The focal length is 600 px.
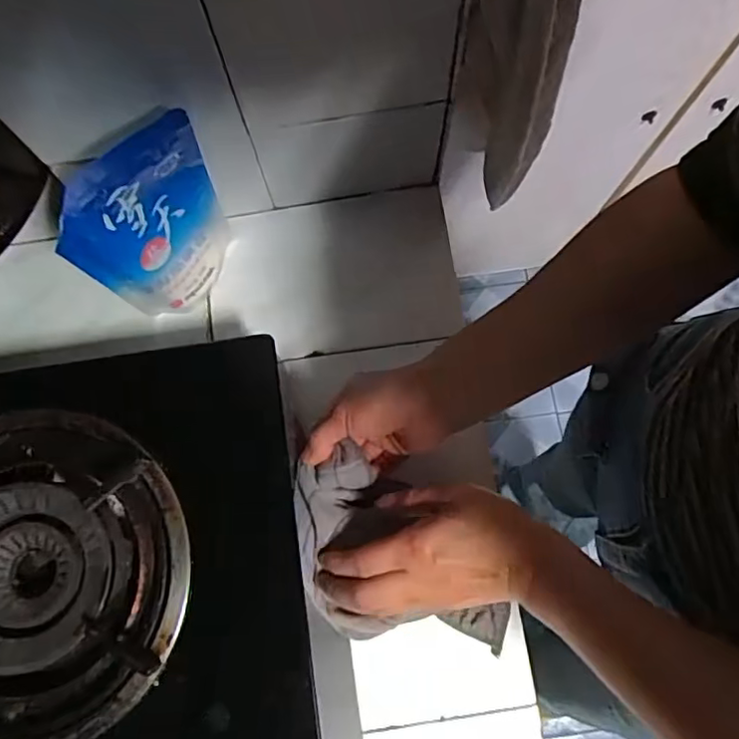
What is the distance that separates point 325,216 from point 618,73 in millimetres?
426

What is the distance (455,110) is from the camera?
0.46 meters

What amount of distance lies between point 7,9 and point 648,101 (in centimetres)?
72.2

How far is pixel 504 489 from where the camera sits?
3.531 feet

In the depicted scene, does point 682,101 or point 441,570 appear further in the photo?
point 682,101

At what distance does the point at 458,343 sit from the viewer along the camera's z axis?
39.2cm

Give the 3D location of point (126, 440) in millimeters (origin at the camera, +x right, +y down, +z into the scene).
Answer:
(-176, 52, 434)

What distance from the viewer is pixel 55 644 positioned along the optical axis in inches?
15.85

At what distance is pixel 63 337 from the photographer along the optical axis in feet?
1.72

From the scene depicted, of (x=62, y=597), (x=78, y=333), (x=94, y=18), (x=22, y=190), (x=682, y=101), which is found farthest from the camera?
(x=682, y=101)

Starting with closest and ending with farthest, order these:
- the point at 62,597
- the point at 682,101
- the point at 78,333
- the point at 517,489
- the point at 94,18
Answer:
the point at 94,18 → the point at 62,597 → the point at 78,333 → the point at 682,101 → the point at 517,489

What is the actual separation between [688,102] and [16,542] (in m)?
0.90

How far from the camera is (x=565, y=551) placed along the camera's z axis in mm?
358

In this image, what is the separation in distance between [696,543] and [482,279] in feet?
3.30

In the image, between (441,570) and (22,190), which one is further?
(22,190)

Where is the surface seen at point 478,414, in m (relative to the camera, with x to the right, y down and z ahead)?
(0.072, 0.030, 0.394)

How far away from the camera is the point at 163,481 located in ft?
1.40

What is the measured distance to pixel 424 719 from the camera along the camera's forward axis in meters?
0.46

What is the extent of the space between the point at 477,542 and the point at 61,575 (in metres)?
0.29

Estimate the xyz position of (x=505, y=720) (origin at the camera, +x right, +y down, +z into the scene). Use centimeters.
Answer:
(10.4, 26.9, 45.7)

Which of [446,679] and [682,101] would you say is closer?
[446,679]

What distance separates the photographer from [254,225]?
1.796ft

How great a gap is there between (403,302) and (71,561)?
329mm
